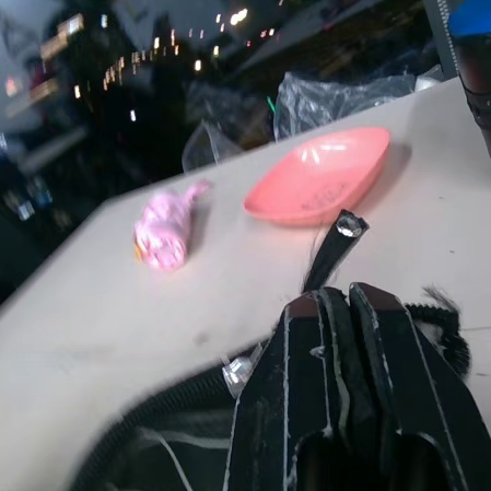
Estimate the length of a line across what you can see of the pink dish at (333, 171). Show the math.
Actual size ~ 14.5 cm
Edge pixels: (257, 218), (390, 138)
Size in the image = sqrt((390 - 257)**2 + (218 - 138)**2) = 155 px
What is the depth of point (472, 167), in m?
0.357
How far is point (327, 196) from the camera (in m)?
0.418
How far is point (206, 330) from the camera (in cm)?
35.3
